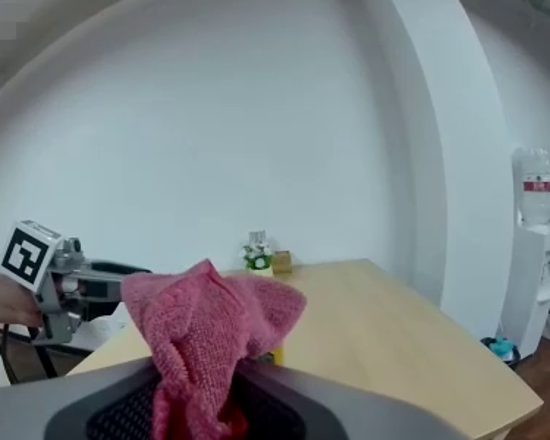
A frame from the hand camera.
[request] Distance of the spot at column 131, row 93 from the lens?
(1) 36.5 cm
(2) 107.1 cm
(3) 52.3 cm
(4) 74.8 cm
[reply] 2
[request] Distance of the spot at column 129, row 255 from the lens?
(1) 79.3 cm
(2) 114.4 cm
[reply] 2
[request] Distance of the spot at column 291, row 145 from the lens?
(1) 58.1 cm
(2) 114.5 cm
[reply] 2
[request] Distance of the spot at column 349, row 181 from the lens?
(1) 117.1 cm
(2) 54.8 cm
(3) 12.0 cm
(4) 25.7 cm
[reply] 1
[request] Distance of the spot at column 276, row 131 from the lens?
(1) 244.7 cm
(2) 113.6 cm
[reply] 2
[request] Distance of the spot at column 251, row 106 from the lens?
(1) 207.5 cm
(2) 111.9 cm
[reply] 2
